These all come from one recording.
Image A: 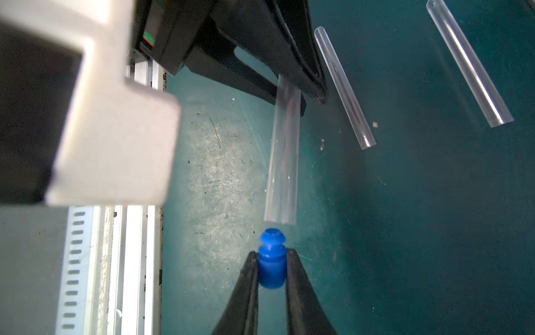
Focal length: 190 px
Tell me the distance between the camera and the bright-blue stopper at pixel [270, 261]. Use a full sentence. In this image, the depth of the bright-blue stopper at pixel [270, 261] is roughly 85 millimeters.
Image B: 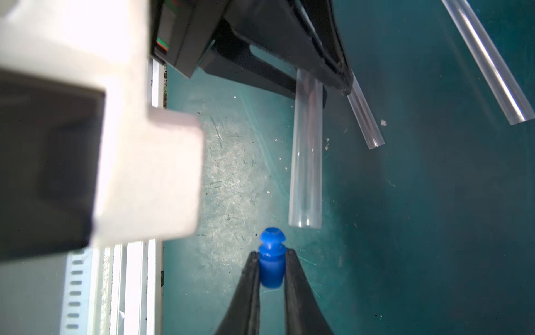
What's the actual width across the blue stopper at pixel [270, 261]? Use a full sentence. The width of the blue stopper at pixel [270, 261] is 12 millimeters.
